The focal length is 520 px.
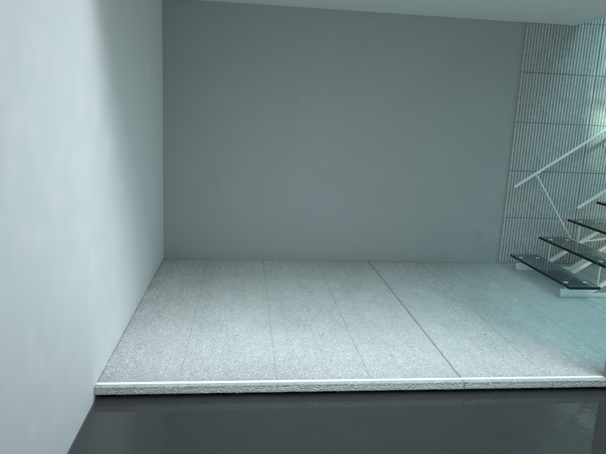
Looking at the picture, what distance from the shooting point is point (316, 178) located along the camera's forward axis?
4.26 meters

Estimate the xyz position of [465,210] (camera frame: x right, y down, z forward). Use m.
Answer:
(1.38, 0.01, 4.45)

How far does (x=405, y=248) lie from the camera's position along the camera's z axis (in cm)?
446

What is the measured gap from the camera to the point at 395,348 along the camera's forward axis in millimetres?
2811

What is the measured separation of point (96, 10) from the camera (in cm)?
220

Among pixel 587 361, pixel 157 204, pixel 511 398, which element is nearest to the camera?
pixel 511 398

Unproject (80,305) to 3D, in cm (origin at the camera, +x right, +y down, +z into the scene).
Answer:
(-88, 39, 208)

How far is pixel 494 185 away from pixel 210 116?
2424 mm

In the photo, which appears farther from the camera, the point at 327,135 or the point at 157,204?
the point at 327,135

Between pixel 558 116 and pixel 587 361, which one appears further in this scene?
pixel 558 116

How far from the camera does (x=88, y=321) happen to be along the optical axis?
2190 millimetres

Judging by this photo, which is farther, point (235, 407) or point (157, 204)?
point (157, 204)

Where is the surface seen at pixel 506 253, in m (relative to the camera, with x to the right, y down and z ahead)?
(1.76, 0.39, 4.55)

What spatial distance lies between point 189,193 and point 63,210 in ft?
7.64

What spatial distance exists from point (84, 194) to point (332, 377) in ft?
4.52

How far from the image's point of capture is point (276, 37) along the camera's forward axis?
4020 millimetres

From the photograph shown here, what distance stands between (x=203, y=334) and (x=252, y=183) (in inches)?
63.7

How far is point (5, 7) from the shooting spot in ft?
4.49

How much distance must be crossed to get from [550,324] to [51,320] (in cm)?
282

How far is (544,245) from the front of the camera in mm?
4576

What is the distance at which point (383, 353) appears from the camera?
274cm

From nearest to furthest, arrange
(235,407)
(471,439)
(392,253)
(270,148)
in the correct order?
(471,439), (235,407), (270,148), (392,253)

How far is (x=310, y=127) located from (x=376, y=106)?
554mm
